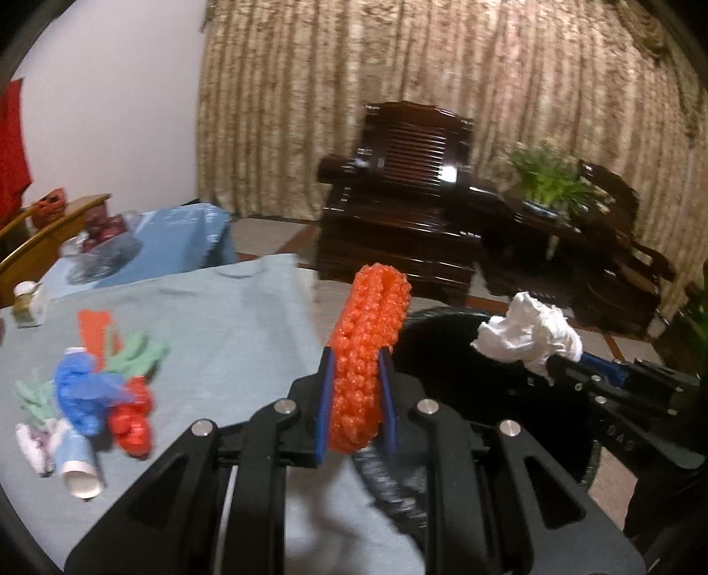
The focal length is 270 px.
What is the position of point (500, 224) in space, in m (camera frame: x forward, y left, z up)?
(1.441, -0.855, 0.393)

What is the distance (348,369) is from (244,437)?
0.212 feet

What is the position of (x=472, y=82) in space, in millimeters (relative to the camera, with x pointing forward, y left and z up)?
(1356, -801, 1453)

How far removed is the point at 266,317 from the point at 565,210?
6.400 ft

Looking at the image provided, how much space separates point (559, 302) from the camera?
1.409m

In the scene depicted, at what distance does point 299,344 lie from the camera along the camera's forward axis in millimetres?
314

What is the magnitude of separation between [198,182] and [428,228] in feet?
7.185

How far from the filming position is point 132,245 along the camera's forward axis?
515mm

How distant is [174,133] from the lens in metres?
1.625

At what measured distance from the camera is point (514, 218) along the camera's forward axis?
124.7cm

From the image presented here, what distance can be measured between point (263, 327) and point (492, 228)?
1.621 metres

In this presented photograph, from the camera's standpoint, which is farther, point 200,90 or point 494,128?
point 200,90

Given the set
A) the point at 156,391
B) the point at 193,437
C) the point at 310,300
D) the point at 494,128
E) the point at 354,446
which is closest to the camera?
the point at 193,437

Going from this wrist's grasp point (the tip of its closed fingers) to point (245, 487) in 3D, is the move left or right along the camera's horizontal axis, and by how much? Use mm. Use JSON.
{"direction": "left", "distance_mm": 26}

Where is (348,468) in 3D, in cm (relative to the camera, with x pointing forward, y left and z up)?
(20.4, 0.7, -15.8)

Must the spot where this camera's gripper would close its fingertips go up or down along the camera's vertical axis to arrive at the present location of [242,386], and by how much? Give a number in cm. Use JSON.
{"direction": "down", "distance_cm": 7.5}

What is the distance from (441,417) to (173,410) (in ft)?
0.983

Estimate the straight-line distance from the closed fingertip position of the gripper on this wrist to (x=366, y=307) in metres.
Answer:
0.031

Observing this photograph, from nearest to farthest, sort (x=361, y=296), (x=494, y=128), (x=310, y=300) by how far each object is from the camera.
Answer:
(x=361, y=296) → (x=310, y=300) → (x=494, y=128)

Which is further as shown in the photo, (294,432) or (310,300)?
(310,300)

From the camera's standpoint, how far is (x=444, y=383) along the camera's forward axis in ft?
1.407

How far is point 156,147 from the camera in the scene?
1496 millimetres

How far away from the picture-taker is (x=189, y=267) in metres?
0.586

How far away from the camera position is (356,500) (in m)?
0.181

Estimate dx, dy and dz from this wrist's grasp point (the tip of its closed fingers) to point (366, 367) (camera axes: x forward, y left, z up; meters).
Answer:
(-0.008, -0.004, -0.001)

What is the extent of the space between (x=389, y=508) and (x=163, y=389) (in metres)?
0.280

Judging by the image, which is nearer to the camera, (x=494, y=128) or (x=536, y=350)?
(x=536, y=350)
